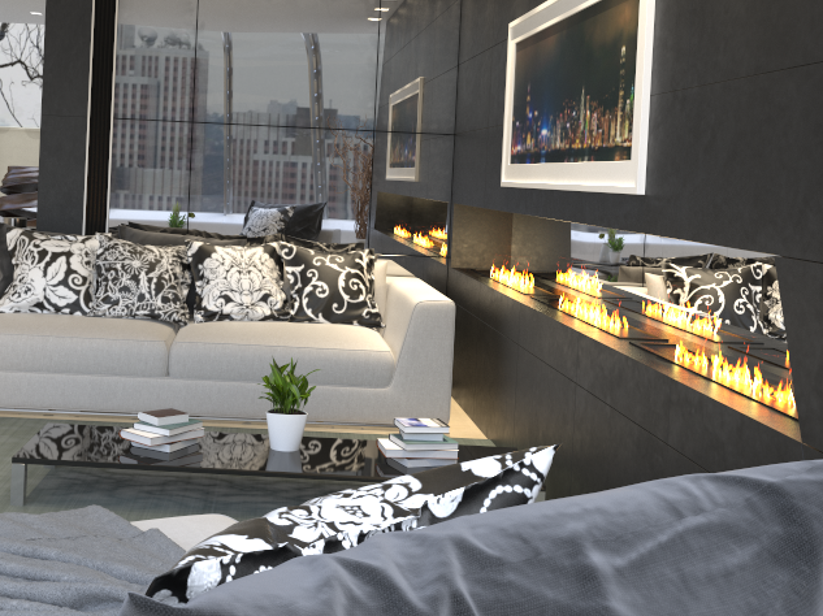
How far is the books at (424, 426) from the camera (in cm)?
454.0
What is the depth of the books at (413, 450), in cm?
453.4
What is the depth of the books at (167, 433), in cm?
458.7
